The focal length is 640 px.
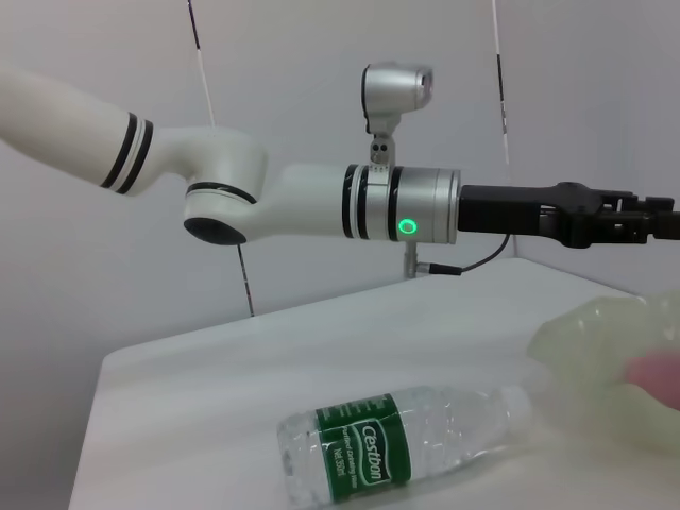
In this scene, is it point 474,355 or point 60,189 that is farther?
point 60,189

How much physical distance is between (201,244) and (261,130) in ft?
0.548

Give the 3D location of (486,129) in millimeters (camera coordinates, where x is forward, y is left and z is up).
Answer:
(909, -195, 179)

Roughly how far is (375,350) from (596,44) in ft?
1.331

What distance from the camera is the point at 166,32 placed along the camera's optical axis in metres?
0.772

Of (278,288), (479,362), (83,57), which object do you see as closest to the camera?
(479,362)

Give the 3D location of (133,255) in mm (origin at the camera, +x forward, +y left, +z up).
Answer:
(811, 268, 1)

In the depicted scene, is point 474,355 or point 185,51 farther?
point 185,51

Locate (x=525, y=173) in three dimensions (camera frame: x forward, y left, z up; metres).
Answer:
(0.893, -0.246, 0.114)

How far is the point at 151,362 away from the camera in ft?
2.452

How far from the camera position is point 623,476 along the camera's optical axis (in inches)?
16.44

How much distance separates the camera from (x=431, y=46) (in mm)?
862

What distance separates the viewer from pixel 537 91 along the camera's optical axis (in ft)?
2.704

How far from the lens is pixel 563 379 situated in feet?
1.640

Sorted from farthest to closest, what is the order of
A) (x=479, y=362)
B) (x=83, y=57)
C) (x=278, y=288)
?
(x=278, y=288)
(x=83, y=57)
(x=479, y=362)

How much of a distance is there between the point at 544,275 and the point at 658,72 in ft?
1.023

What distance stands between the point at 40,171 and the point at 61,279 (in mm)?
132

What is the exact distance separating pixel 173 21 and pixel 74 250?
30.0cm

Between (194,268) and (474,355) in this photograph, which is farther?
(194,268)

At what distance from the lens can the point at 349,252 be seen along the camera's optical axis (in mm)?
892

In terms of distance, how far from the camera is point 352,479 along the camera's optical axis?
0.424 metres

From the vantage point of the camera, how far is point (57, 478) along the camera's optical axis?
2.760 ft

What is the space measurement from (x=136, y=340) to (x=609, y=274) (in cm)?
59.2
